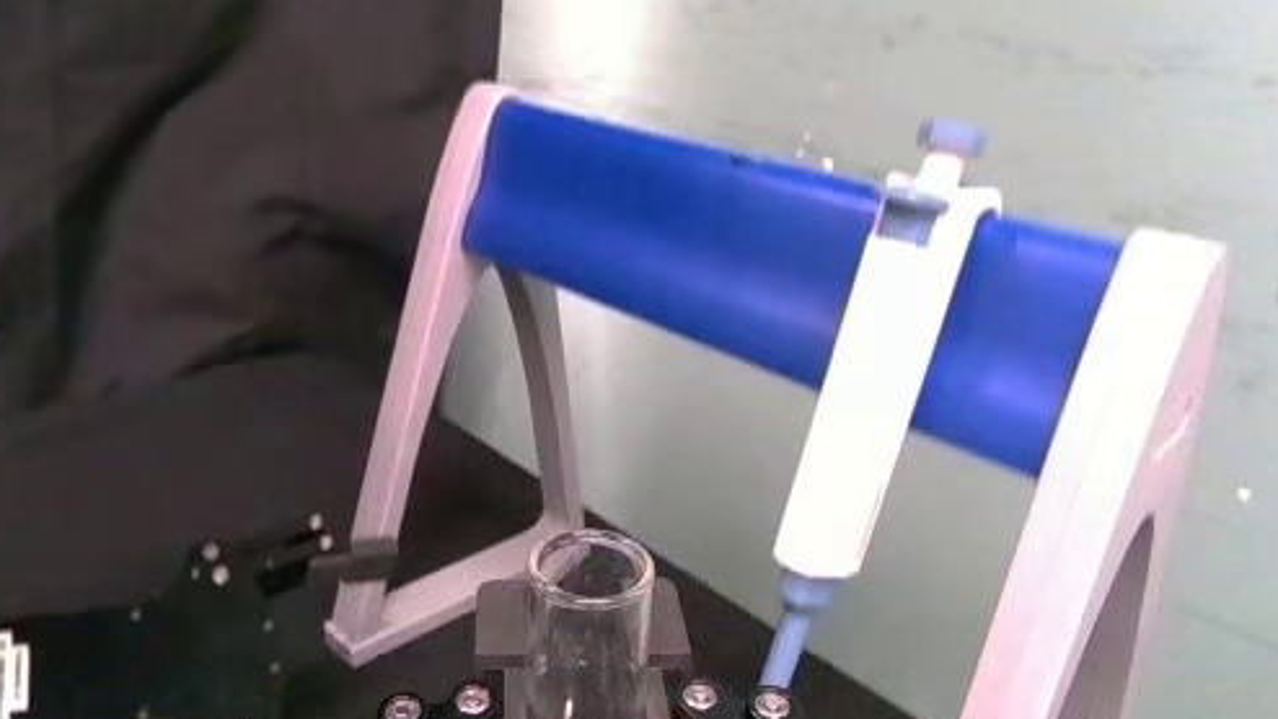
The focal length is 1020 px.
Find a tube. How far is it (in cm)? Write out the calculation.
Pixel: (591, 578)
Edges: (529, 673), (643, 678)
Size in pixels = √((643 − 529)² + (678 − 673)²) = 114 px
True size ≈ 1.5 cm
Depth = focal length × true size ÷ size in pixels = 1020 × 1.5 ÷ 114 = 13.4 cm
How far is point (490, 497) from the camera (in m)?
0.67
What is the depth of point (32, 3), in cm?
64.6
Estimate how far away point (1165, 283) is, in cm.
26.3
